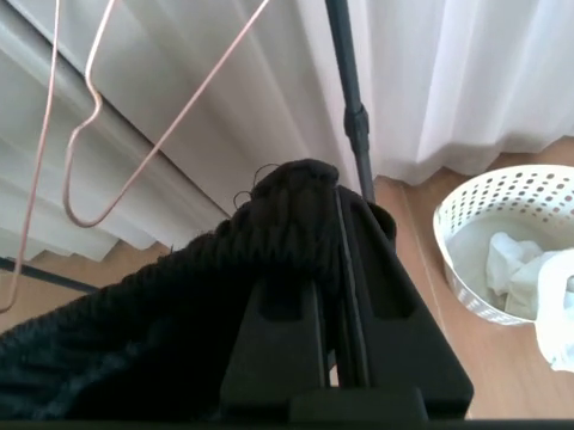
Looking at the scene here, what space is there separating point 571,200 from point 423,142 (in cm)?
39.2

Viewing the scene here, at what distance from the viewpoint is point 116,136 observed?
2.673 feet

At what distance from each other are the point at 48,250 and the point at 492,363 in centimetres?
161.3

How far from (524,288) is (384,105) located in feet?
1.860

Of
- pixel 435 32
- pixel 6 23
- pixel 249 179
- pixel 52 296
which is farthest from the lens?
pixel 52 296

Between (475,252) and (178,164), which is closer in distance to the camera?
(178,164)

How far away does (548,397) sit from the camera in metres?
1.023

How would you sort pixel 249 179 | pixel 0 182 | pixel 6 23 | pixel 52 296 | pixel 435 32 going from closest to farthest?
pixel 6 23
pixel 435 32
pixel 0 182
pixel 249 179
pixel 52 296

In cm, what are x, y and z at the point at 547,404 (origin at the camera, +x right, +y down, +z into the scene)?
(69.1, 50.3, 101.7)

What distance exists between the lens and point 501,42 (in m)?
0.766

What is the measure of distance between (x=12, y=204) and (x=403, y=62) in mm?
1049

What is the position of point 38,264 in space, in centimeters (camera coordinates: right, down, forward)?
(-101.7, 20.3, 160.3)

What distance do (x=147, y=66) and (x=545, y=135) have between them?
3.675ft

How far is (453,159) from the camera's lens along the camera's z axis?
1.234 m

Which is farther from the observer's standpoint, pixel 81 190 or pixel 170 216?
pixel 170 216

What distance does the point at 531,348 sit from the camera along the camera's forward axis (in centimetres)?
107.1

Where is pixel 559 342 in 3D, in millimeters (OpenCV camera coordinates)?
(566, 265, 797)

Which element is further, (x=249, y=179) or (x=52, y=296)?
(x=52, y=296)

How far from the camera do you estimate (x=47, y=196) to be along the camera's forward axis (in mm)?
1026

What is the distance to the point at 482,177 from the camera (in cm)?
96.4

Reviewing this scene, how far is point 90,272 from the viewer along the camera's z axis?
152.6 centimetres

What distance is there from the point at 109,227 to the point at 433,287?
1023mm

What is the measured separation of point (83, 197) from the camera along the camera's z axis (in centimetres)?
102.0
